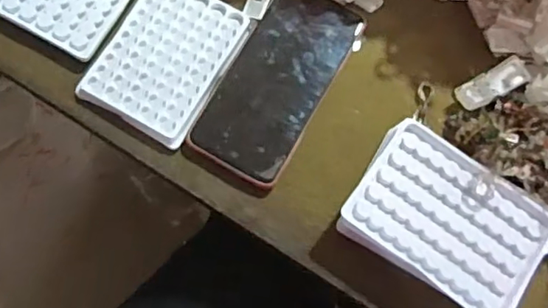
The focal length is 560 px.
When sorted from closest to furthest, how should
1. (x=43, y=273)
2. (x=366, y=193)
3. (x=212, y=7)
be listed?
(x=366, y=193), (x=212, y=7), (x=43, y=273)

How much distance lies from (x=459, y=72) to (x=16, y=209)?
956 mm

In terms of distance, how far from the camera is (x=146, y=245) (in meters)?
1.022

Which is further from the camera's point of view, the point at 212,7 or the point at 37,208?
the point at 37,208

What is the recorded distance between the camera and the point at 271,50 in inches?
17.46

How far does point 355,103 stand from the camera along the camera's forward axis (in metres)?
0.454

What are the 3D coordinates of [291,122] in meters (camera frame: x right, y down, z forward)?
(0.013, -0.024, 0.429)

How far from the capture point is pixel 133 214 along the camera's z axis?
1049mm

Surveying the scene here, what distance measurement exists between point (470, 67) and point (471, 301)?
0.635ft

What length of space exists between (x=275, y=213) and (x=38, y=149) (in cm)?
87.2

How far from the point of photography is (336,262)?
0.420 m

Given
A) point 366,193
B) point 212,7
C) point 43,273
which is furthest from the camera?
point 43,273

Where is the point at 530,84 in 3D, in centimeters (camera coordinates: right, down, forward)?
(20.2, -5.5, 46.5)

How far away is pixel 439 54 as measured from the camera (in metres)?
0.477

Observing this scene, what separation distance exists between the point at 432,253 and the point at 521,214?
0.240 feet

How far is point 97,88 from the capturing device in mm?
423

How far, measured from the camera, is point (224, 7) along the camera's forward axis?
456mm

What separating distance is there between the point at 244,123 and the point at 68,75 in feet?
0.472

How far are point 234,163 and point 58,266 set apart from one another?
79.2cm

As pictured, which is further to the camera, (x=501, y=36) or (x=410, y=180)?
(x=501, y=36)

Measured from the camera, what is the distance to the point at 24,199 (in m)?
1.122

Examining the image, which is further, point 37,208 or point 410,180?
point 37,208

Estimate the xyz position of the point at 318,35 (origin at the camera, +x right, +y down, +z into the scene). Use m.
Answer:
(0.035, -0.095, 0.455)
